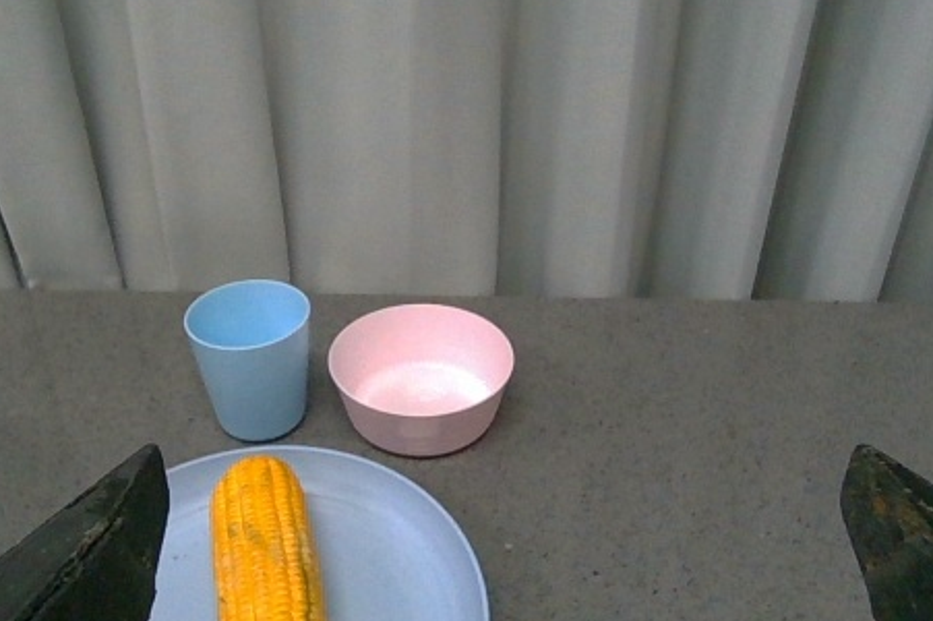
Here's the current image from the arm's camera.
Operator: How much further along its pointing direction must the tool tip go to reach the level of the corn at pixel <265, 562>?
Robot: 194 mm
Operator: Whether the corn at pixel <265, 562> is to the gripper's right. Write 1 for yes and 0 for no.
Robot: 0
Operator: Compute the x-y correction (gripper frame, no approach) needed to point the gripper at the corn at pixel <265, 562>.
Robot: 82 mm left / 240 mm down
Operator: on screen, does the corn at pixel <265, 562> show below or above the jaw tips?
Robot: below
